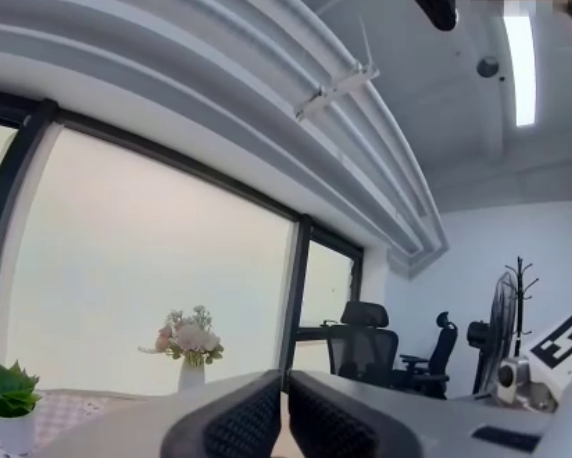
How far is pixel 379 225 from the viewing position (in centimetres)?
194.5

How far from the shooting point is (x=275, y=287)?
1402 mm

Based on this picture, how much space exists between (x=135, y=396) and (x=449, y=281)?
307.3 centimetres

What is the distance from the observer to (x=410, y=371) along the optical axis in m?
1.481

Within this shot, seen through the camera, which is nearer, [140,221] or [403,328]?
[140,221]

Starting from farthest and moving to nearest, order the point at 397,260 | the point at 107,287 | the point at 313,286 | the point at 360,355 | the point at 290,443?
1. the point at 397,260
2. the point at 313,286
3. the point at 360,355
4. the point at 107,287
5. the point at 290,443

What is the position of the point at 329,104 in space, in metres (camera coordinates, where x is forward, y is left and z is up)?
(0.937, -0.202, 0.591)

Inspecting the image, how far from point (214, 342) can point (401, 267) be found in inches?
99.92

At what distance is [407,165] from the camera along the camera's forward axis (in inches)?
47.45

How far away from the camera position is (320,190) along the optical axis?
135.7cm

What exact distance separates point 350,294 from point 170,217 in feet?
5.744

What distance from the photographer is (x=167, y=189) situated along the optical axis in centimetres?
103.8

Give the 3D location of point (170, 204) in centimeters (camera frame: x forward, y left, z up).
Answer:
(103.5, 60.8, 14.3)

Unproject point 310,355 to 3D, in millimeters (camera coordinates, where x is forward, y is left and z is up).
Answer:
(1443, -196, -992)

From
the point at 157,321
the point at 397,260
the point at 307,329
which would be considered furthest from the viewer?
the point at 397,260

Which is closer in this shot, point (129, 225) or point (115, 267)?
point (115, 267)

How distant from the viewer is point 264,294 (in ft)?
4.373

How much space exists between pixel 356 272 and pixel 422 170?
2202 millimetres

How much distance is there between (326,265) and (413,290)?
5.138 feet

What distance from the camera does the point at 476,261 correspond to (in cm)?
201.5

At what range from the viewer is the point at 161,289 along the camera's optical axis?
0.925m

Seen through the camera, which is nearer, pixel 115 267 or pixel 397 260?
pixel 115 267

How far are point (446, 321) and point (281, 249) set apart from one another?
6.311ft
